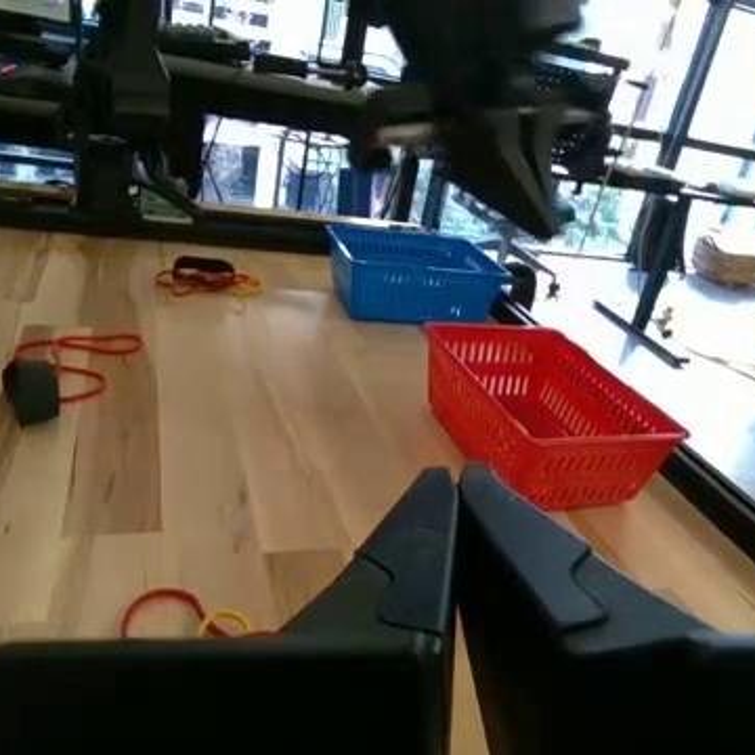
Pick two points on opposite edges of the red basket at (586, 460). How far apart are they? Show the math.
Physical size ≈ 16.8 cm
Edge pixels: (426, 326), (638, 491)
Size in pixels = sqrt((638 - 426)^2 + (491 - 326)^2) = 269 px
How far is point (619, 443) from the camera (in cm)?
36.6
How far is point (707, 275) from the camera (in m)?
4.596
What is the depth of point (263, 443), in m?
0.402
